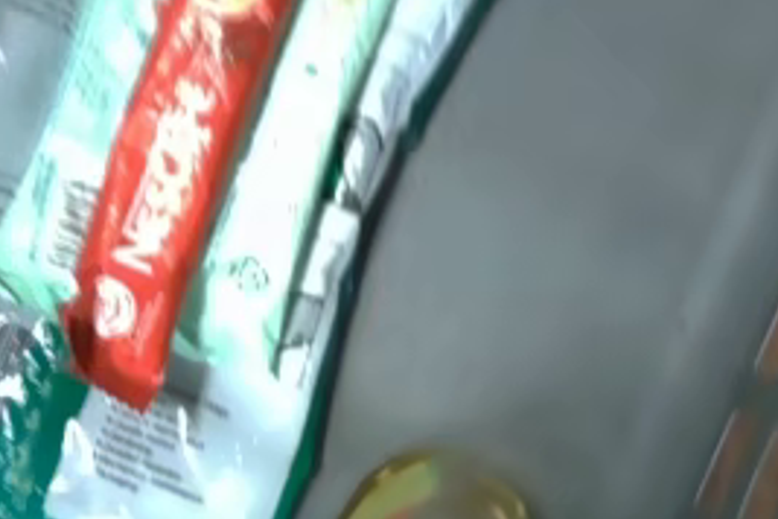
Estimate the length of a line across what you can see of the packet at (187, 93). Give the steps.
True size ≈ 2.6 cm
Edges: (145, 78), (249, 116)
Size in pixels = sqrt((249 - 145)^2 + (116 - 78)^2) = 111 px
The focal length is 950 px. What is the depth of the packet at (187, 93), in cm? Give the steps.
Depth = focal length * true size / size in pixels = 950 * 2.6 / 111 = 22.3 cm
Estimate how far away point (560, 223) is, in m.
0.249
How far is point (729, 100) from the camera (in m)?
0.242
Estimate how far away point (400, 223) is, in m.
0.254
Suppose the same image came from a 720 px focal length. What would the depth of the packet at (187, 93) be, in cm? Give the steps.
Depth = focal length * true size / size in pixels = 720 * 2.6 / 111 = 16.9 cm
